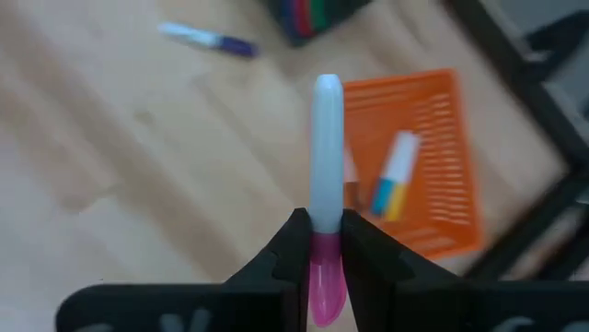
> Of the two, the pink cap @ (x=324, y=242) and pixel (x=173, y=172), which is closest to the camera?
the pink cap @ (x=324, y=242)
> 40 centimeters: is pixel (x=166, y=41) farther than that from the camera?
no
